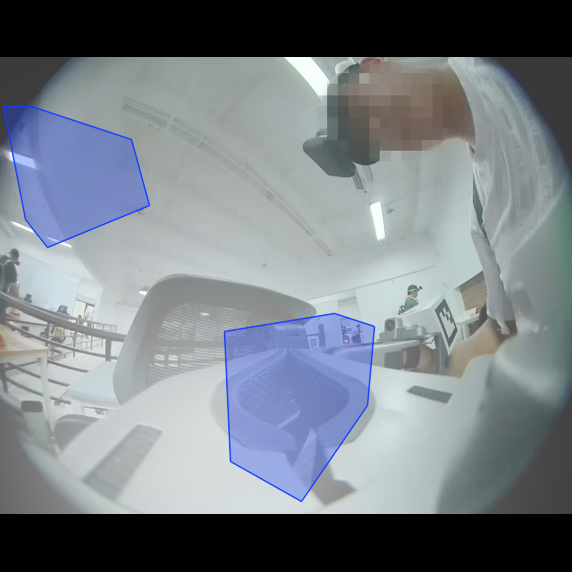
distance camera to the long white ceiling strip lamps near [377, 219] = 2.6 meters
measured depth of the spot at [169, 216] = 2.8 meters
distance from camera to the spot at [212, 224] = 3.4 meters
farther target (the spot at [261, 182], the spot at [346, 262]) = the spot at [346, 262]
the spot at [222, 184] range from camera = 2.3 meters
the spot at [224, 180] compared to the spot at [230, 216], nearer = the spot at [224, 180]
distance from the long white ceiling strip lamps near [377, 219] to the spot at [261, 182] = 2.7 meters
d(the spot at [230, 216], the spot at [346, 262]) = 4.2 meters
